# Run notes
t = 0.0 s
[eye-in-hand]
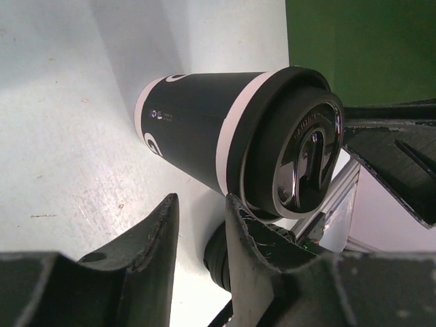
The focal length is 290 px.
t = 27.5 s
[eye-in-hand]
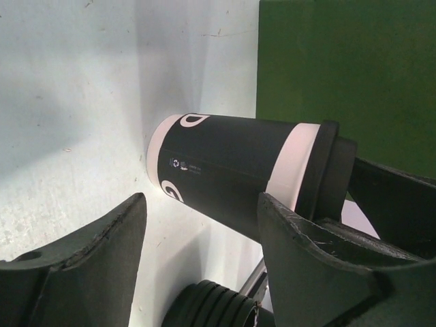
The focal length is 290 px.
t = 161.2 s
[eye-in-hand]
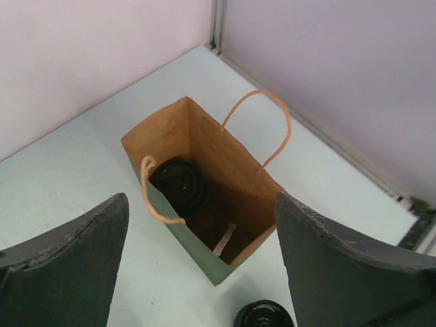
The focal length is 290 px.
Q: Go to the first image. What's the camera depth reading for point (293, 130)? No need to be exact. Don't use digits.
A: One hundred thirty-five millimetres
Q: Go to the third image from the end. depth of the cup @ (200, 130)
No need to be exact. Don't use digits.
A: One hundred fifty-five millimetres
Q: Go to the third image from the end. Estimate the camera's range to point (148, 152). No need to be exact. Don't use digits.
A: Two hundred thirty-five millimetres
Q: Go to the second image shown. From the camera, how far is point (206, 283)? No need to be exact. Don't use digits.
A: Three hundred eight millimetres
